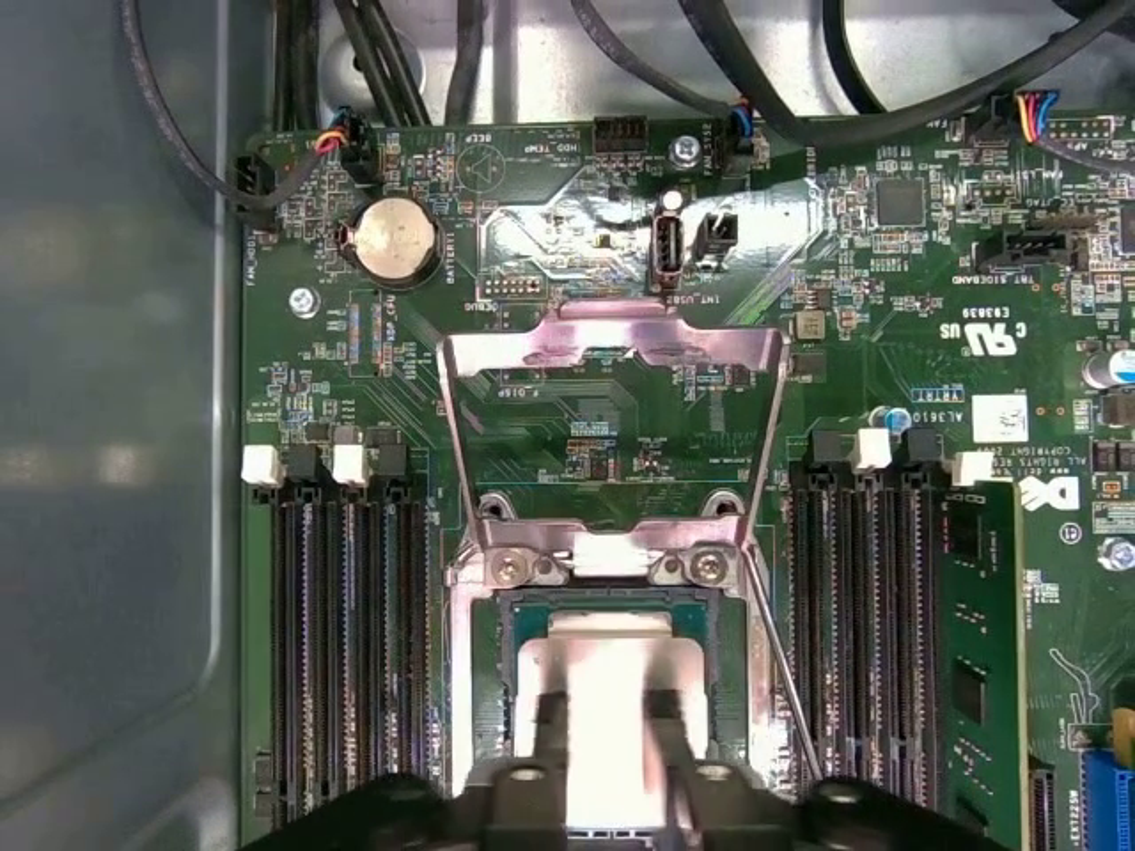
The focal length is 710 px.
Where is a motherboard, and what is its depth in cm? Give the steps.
Position in the image: (644, 380)
Opposite edges: (688, 121), (688, 722)
Size in the image = 722 − 121 = 601 px
True size ≈ 14.3 cm
Distance from the camera = focal length × true size / size in the image = 710 × 14.3 / 601 = 16.9 cm
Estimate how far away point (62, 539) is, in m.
0.119
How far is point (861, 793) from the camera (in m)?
0.098
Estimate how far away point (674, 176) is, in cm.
17.3
